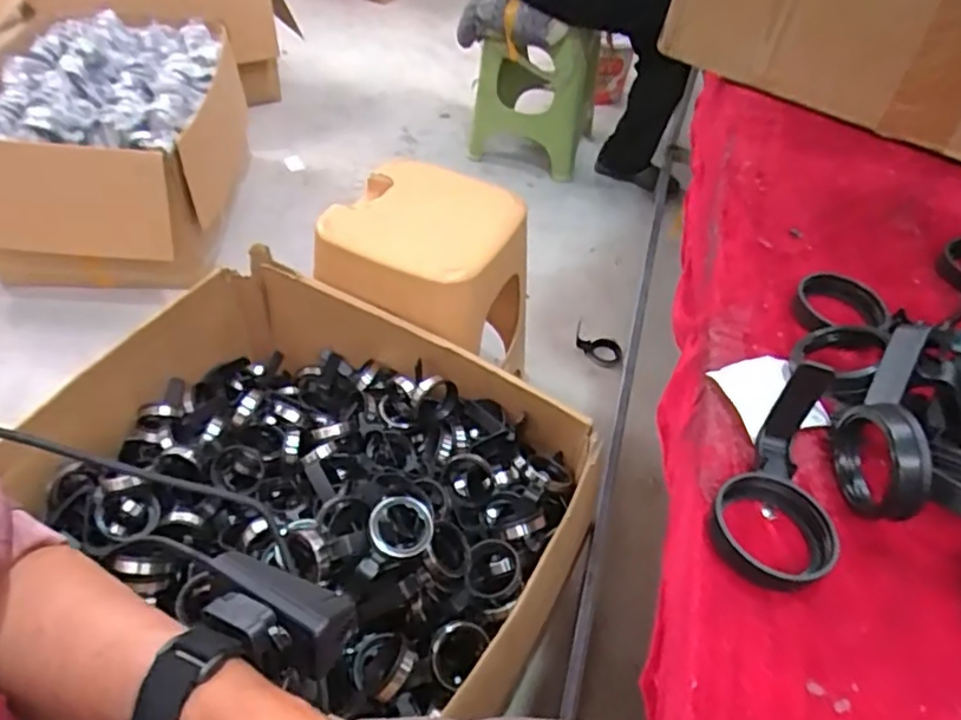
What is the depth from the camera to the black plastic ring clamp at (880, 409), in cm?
44.3
